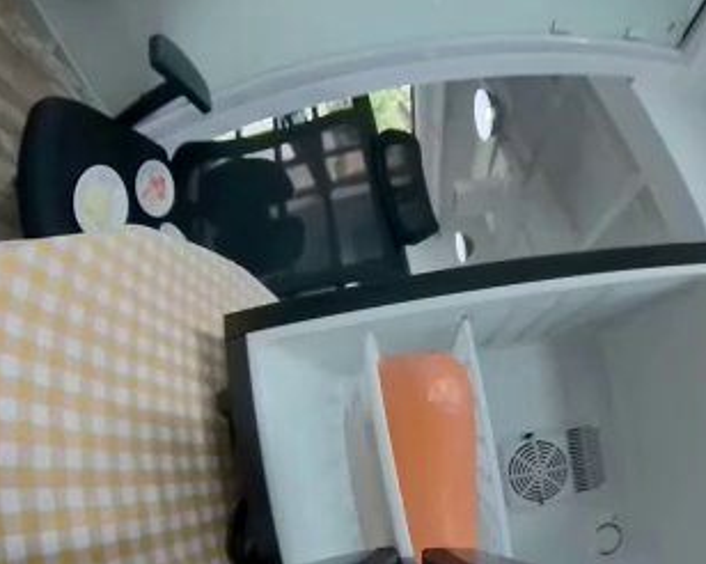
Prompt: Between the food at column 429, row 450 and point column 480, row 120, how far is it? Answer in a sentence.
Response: The distance of point column 480, row 120 from the food at column 429, row 450 is about 4267 mm.

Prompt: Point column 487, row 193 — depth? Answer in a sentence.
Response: From the lens, point column 487, row 193 is about 3860 mm away.

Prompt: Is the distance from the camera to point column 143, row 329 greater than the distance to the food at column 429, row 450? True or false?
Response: true

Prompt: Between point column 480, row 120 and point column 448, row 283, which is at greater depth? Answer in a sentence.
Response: Of point column 480, row 120 and point column 448, row 283, the camera is farther from point column 480, row 120.

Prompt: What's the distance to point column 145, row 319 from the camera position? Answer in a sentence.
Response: Point column 145, row 319 lies at roughly 247 mm from the camera.

